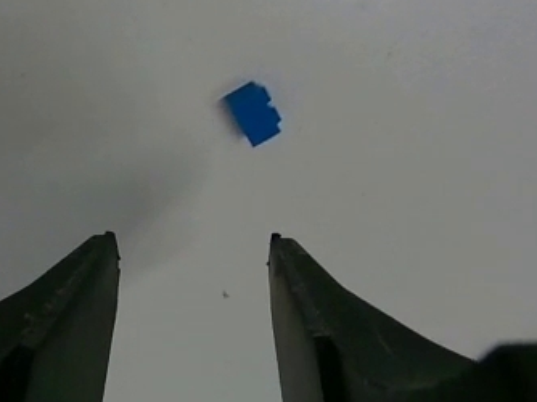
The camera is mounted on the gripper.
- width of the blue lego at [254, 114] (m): 0.014
